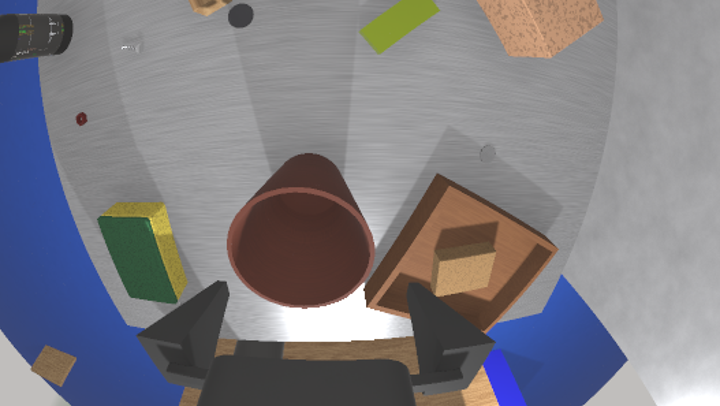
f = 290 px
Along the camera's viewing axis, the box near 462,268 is 30.1 cm out.
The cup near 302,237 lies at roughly 24.7 cm from the camera.
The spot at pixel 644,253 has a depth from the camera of 30.3 cm.
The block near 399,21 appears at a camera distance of 19.8 cm.
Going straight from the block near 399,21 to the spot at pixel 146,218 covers 28.5 cm.
